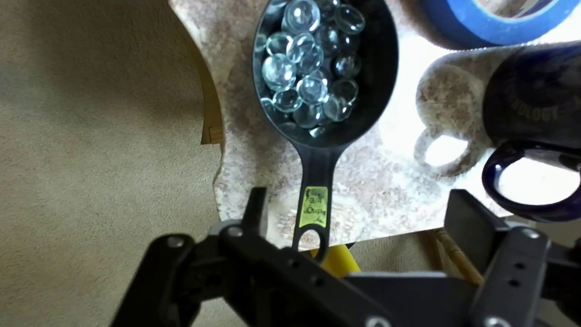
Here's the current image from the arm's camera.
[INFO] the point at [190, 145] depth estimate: 76 cm
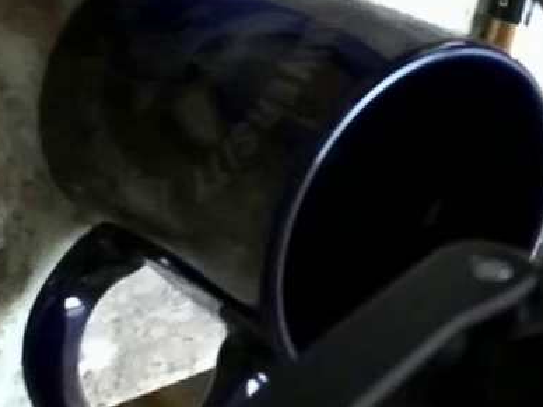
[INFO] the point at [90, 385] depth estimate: 31 cm
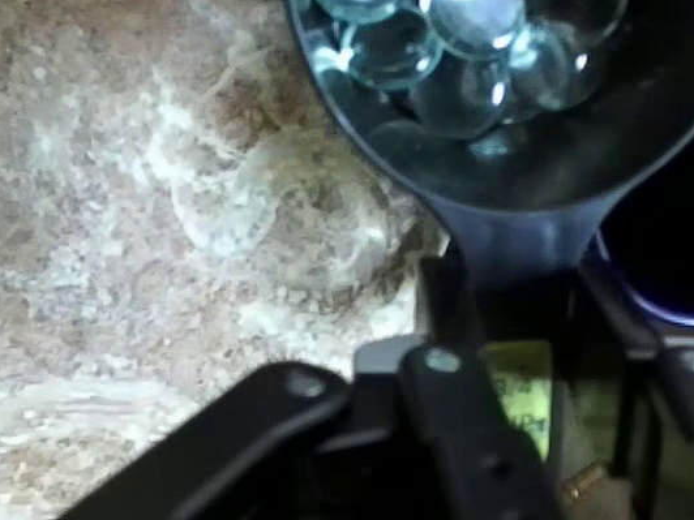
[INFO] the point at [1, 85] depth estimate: 25 cm
